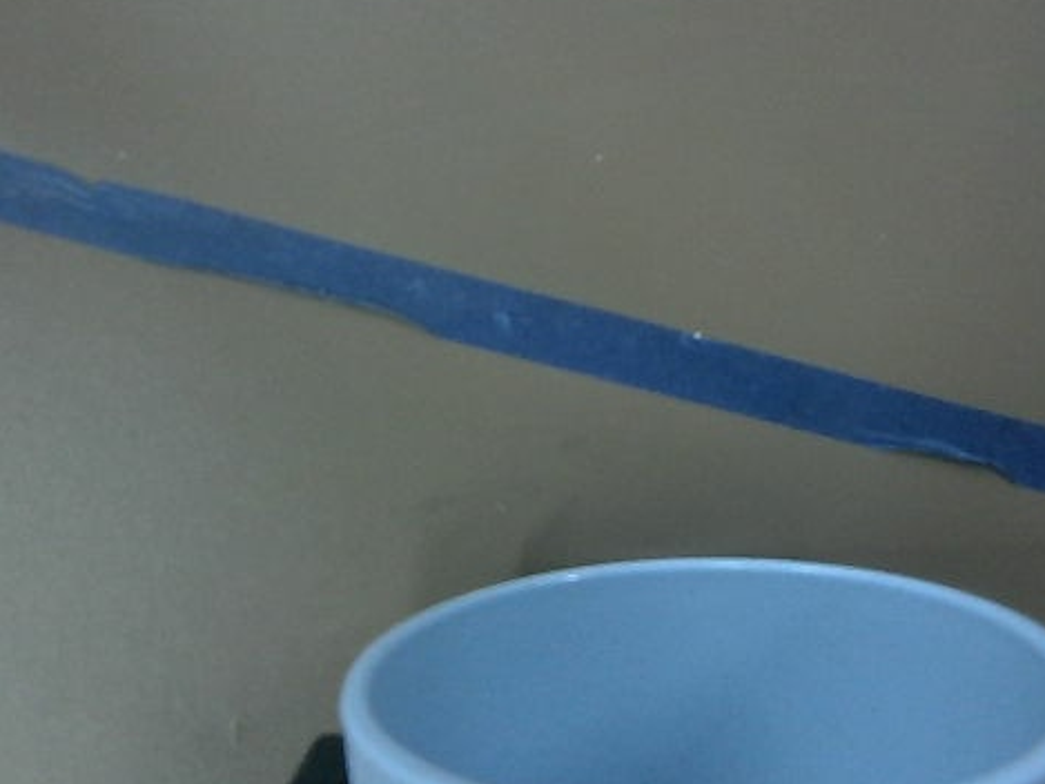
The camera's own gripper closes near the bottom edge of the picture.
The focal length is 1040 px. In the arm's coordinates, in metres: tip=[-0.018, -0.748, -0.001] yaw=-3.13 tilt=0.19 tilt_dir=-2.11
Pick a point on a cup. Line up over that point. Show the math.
Cup: at (671, 733)
Going straight down, the gripper lands at: (685, 751)
Offset right in the picture ≈ -0.004 m
Offset up in the picture ≈ 0.007 m
Picture right, in the arm's axes = (cos(yaw), sin(yaw)) = (cos(-3.13), sin(-3.13)) = (-1.000, -0.012)
Picture up, in the arm's axes = (-sin(yaw), cos(yaw)) = (0.012, -1.000)
Move = offset right × picture right + offset up × picture up = -0.004 × (-1.000, -0.012) + 0.007 × (0.012, -1.000) = (0.004, -0.007) m
Target = tip + move = (-0.018, -0.748) + (0.004, -0.007) = (-0.014, -0.755) m
Length of the move = √(0.004² + (-0.007)²) = 0.008 m
Lined up before the move (within 0.02 m)? 0.008 < 0.02, so yes
